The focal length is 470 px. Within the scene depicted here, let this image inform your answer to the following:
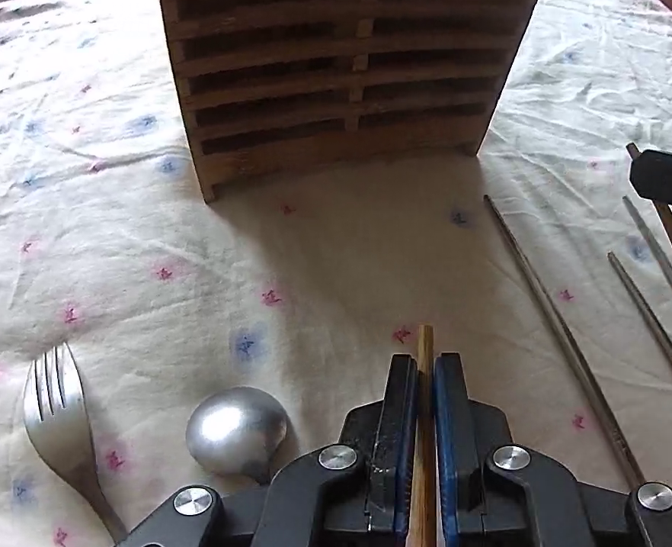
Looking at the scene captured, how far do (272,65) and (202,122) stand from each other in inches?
1.36

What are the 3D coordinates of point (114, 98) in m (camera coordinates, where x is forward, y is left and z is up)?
(0.240, 0.133, 0.097)

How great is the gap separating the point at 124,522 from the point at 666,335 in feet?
0.77

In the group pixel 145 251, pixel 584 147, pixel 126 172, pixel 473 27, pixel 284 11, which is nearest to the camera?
pixel 284 11

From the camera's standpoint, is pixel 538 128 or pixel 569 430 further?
pixel 538 128

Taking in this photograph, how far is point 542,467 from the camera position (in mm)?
72

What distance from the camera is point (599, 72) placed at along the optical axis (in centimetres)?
29.0

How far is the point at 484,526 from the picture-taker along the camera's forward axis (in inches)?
2.53

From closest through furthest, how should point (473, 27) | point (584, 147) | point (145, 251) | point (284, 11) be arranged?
1. point (284, 11)
2. point (473, 27)
3. point (145, 251)
4. point (584, 147)

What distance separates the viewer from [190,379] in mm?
161

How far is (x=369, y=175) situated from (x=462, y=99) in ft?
0.18

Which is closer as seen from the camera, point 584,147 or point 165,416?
point 165,416

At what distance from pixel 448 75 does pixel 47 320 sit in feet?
0.64

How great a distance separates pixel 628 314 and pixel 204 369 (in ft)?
0.59

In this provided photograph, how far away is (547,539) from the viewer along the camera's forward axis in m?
0.06

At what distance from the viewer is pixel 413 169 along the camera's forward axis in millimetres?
219

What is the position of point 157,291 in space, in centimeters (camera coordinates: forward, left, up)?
(17.8, 7.1, -0.8)

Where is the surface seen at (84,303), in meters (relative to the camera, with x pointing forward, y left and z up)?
(0.173, 0.104, -0.013)

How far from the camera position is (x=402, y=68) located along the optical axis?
0.17m

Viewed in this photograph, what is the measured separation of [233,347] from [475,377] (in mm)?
89

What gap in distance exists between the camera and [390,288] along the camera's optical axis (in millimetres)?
184

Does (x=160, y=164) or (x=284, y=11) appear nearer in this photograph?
(x=284, y=11)

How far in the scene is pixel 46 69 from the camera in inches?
10.20
